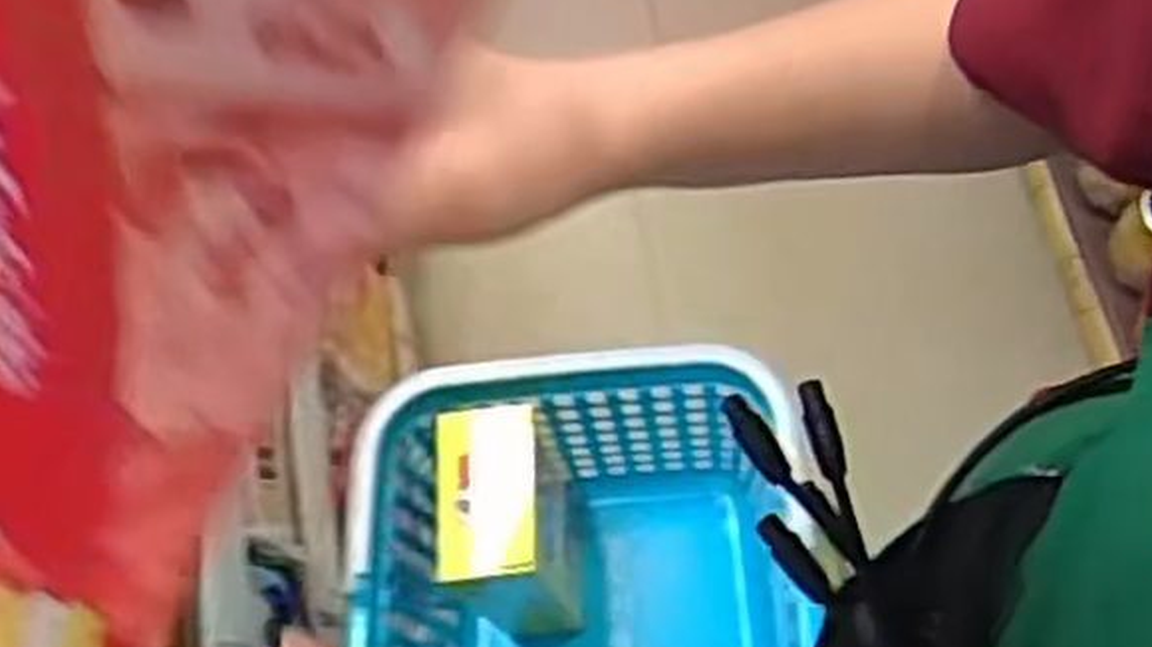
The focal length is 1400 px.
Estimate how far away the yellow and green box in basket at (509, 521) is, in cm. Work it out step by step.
Opposite edges: (520, 402), (520, 640)
Physical size ≈ 16.7 cm
Apparent size = 640 - 402 = 238 px
Depth = focal length * physical size / apparent size = 1400 * 16.7 / 238 = 98.2 cm
